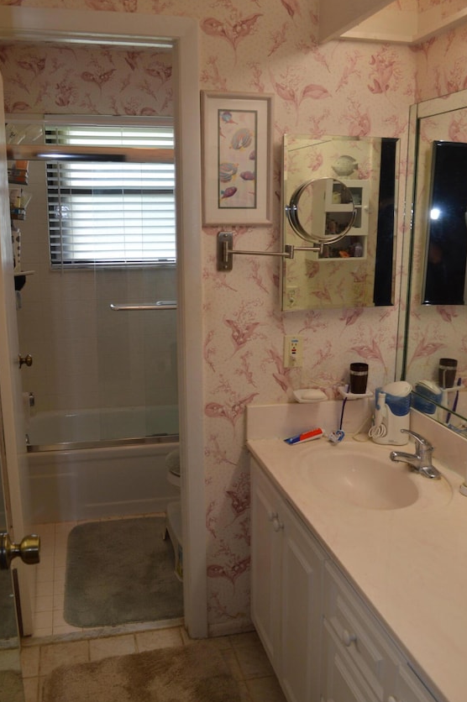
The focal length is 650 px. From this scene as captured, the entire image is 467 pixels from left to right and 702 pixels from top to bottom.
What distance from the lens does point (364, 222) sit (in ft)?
7.17

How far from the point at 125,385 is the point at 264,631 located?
1.91m

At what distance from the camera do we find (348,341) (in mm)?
2307

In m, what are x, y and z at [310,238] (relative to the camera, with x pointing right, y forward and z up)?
(0.26, 2.14, 0.38)

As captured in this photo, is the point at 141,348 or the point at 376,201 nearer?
the point at 376,201

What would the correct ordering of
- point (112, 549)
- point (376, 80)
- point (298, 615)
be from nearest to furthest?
1. point (298, 615)
2. point (376, 80)
3. point (112, 549)

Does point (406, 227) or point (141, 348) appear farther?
point (141, 348)

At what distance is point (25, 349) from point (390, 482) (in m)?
2.51

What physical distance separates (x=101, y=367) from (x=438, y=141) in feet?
7.81

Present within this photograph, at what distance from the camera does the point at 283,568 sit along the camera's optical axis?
1.94m

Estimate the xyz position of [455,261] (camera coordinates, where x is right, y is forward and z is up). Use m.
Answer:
(0.72, 2.07, 0.29)

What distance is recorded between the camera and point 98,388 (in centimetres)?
384

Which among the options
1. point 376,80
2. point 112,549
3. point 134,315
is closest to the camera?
point 376,80

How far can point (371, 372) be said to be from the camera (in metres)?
2.35

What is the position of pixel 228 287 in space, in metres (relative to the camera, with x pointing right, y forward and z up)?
(-0.02, 2.17, 0.21)

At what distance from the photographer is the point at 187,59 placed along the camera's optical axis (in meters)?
2.00

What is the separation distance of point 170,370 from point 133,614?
1.48 meters

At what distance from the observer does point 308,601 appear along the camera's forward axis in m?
1.71

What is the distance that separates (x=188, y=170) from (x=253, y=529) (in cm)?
126

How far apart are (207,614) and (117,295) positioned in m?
1.94

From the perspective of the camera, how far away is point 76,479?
335 centimetres

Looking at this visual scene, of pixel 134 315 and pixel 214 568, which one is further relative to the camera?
pixel 134 315

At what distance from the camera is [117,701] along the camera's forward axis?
82.2 inches
